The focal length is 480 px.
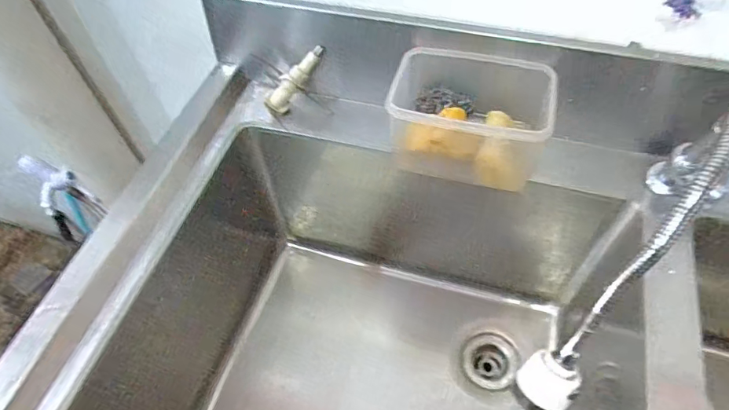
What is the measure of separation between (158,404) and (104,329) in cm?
12.6

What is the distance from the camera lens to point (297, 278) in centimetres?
84.1

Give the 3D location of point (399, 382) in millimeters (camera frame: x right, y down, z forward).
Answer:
(55, 276, 746)

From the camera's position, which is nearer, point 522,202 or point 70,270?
point 70,270

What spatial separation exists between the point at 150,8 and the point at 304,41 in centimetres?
33.7

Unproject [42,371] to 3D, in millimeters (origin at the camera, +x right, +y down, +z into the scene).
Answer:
(-303, 157, 451)

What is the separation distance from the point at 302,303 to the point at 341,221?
0.514 ft

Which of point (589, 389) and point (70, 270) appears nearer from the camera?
point (70, 270)

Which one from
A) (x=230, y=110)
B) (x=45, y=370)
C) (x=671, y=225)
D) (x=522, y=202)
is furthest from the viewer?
(x=522, y=202)

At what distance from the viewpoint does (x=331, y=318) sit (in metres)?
0.804

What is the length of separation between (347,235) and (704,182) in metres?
0.556

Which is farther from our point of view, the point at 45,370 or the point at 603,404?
the point at 603,404

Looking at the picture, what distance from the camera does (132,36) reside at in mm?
798

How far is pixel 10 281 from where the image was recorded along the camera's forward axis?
1.907 metres

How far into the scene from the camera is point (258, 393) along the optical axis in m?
0.724

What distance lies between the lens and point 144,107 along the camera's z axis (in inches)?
34.37

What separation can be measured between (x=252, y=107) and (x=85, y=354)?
1.172 ft

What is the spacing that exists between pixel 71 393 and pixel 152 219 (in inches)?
7.50

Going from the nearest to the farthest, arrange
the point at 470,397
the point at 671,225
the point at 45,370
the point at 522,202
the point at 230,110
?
1. the point at 671,225
2. the point at 45,370
3. the point at 230,110
4. the point at 470,397
5. the point at 522,202

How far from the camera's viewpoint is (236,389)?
0.726 meters

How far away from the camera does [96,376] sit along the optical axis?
0.463 m

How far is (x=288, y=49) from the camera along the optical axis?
66.1cm

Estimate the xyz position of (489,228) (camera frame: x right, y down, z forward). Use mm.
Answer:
(215, 40, 820)
